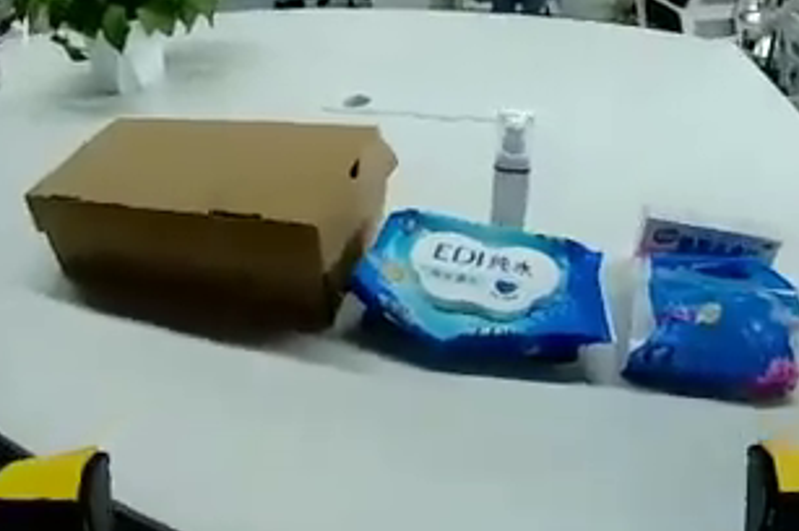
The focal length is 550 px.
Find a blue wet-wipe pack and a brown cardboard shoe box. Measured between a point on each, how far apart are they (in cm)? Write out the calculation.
Blue wet-wipe pack: at (474, 290), depth: about 38.2 cm
Brown cardboard shoe box: at (230, 219), depth: about 36.4 cm
Gap in the image plane: about 17.7 cm
Depth gap = 38.2 - 36.4 = 1.8 cm
Total distance = sqrt(gap in the image plane^2 + depth gap^2) = sqrt(17.7^2 + 1.8^2) = 17.8 cm
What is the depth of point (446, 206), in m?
0.535
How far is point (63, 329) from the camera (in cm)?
39.3
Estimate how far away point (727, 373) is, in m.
0.319
